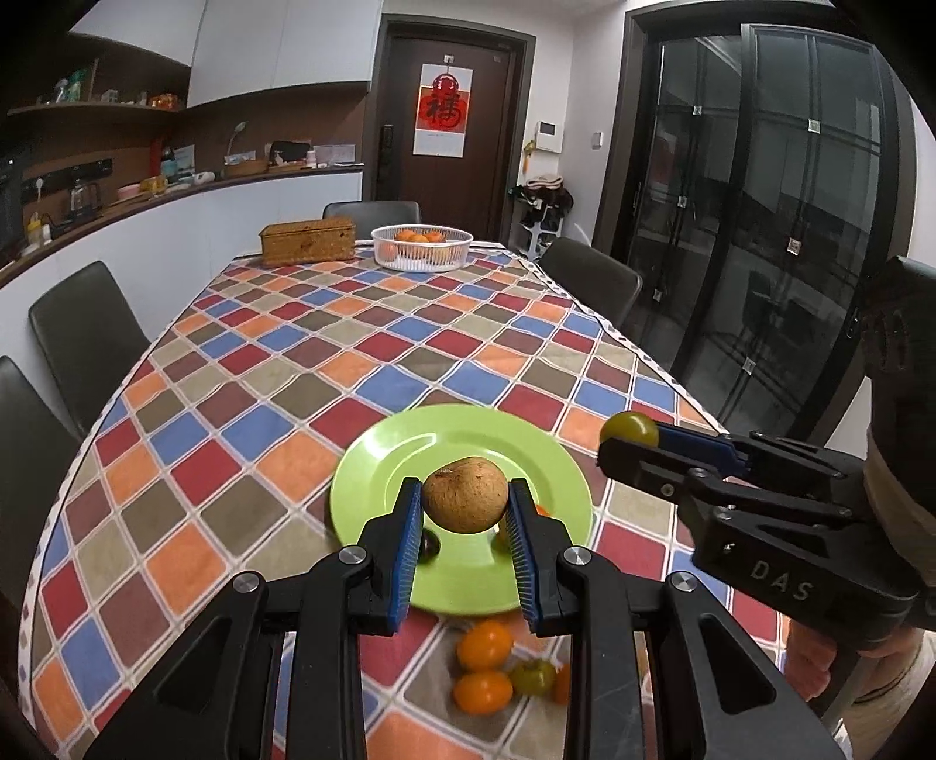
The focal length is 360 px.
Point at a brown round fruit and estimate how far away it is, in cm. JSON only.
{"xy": [465, 494], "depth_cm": 10.8}
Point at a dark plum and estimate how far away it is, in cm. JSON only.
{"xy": [430, 547], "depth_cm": 23.9}
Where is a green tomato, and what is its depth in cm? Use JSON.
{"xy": [533, 677], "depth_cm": 16.7}
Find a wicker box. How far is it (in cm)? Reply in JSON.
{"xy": [309, 240], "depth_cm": 79.5}
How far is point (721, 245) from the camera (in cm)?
108.0
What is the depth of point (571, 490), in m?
0.302
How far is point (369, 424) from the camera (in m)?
0.372
